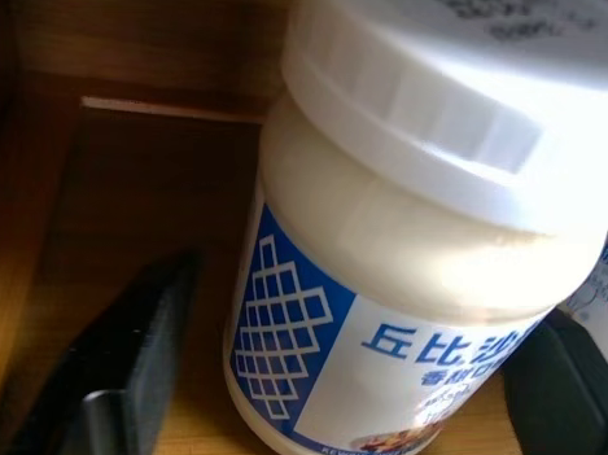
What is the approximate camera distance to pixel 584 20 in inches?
2.82

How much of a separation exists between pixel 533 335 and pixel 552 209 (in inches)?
1.65

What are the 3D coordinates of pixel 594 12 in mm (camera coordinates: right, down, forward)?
(43, -32, 75)

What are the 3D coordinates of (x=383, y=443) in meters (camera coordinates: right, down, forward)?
(0.016, 0.043, 0.099)

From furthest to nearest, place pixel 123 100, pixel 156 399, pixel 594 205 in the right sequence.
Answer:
pixel 123 100, pixel 156 399, pixel 594 205

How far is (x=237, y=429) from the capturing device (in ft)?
0.382

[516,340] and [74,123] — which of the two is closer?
[516,340]

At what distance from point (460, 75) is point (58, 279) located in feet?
0.405

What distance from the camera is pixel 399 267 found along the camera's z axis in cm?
6.8

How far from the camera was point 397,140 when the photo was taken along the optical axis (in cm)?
5.9

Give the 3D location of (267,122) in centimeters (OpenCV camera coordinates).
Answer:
(-0.6, -1.6, 8.1)

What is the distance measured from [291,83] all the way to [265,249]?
2.6cm

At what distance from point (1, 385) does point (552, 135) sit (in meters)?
0.119

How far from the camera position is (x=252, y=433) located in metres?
0.116

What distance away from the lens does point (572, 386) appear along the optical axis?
0.078 meters

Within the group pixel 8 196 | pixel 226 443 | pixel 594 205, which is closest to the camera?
pixel 594 205

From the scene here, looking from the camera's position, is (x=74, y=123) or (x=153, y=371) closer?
(x=153, y=371)

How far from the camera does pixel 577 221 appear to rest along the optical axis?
62 millimetres

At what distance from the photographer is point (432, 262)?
67mm

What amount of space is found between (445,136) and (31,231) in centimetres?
13.1

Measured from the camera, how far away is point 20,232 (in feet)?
0.478
